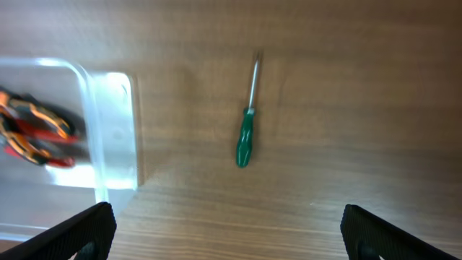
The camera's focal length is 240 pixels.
[request] Shove the pliers at 18,131 away from the thin green-capped screwdriver at 244,141: does it go right or left in this picture?
[reply] left
[request] Tapping the pliers at 18,131 on its right edge sends it which way, toward the centre or away from the centre of the image?
[reply] away from the centre
